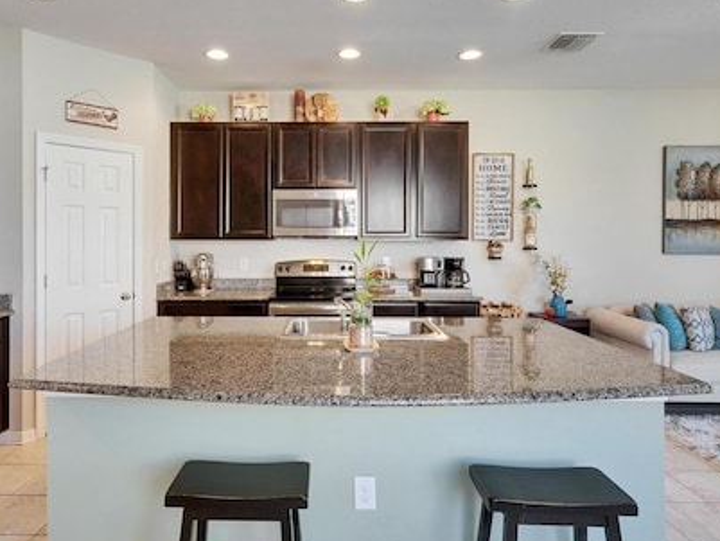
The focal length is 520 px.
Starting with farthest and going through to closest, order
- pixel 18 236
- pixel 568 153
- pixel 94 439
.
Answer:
pixel 568 153 → pixel 18 236 → pixel 94 439

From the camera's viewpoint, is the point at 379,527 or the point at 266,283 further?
the point at 266,283

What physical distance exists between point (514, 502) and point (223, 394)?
34.9 inches

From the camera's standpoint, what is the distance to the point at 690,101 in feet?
16.2

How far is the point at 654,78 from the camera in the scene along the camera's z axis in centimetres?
453

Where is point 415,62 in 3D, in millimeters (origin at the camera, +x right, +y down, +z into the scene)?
(413, -1595, 3930)

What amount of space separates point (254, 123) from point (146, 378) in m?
3.15

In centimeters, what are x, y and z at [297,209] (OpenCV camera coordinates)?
(-55, -53, 440)

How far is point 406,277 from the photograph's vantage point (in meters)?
4.91

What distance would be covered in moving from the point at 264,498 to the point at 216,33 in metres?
2.83

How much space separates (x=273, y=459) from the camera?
1.91 meters

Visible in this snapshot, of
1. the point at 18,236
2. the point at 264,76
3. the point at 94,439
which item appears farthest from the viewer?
the point at 264,76

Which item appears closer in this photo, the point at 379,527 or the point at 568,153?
the point at 379,527

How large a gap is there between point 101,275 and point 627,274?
451cm

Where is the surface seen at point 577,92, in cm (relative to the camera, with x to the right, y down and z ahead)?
(197, -164, 487)

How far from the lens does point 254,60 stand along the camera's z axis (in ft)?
12.3

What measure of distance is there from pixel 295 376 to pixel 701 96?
4.99 m

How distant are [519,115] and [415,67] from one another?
1.31m

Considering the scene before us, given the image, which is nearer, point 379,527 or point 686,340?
point 379,527

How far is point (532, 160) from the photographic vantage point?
4893 millimetres

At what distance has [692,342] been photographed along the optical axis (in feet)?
14.4

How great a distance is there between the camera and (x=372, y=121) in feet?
15.0

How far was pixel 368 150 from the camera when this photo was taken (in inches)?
174
